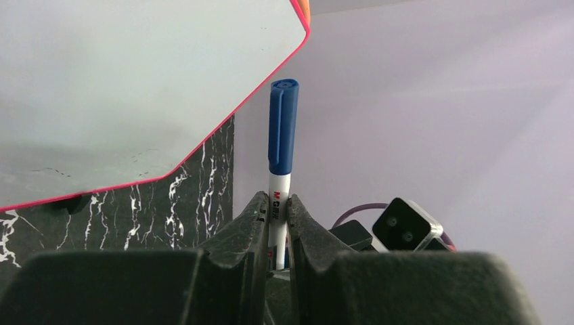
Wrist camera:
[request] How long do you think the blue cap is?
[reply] 4.2 centimeters.
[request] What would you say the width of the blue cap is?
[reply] 1.1 centimeters.
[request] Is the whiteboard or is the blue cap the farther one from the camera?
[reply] The whiteboard.
